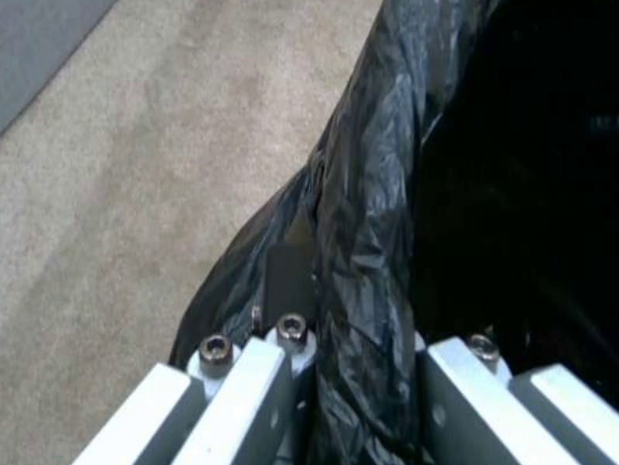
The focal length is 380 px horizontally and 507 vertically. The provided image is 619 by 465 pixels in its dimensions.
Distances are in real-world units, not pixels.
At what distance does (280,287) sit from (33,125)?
56.2 centimetres

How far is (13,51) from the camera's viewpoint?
0.465 metres

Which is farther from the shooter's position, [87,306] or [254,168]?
[254,168]

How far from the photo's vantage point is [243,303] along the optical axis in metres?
0.128

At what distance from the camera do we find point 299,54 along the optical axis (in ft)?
2.383

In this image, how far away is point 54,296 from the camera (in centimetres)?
41.1

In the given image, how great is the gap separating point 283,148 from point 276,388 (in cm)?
53.8

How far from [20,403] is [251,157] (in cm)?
36.5

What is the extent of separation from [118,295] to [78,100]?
26.0 centimetres

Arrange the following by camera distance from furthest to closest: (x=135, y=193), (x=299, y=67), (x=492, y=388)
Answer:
1. (x=299, y=67)
2. (x=135, y=193)
3. (x=492, y=388)

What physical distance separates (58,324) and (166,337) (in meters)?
0.116

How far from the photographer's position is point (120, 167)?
511mm

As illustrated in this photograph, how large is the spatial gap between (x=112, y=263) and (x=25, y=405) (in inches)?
5.52

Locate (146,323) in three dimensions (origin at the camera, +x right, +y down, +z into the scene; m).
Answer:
(-0.186, 0.078, 0.424)

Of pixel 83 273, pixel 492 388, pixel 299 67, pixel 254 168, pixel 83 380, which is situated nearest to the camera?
pixel 492 388

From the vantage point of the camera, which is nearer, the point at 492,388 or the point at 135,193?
the point at 492,388

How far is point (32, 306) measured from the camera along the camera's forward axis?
0.400 metres

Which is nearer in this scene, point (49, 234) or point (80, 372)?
point (80, 372)

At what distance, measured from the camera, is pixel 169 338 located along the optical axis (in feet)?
1.390

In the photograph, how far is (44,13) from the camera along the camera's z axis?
19.80 inches

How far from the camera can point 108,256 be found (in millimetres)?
448

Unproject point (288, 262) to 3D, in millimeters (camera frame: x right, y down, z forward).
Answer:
(-6, 7, 111)

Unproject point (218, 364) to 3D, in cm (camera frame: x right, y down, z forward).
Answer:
(-2.1, 2.4, 8.9)
